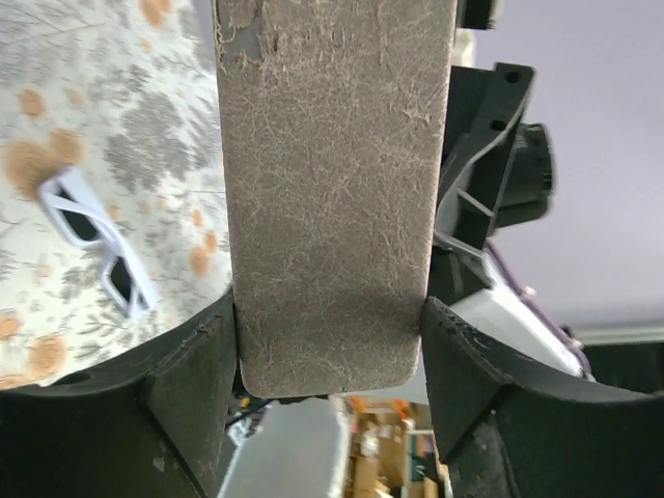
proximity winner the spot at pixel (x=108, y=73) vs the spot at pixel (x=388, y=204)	The spot at pixel (x=388, y=204)
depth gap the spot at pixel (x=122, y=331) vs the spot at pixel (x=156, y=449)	29.9 cm
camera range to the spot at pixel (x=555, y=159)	62.7 cm
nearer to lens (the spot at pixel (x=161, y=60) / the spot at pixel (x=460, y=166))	The spot at pixel (x=460, y=166)
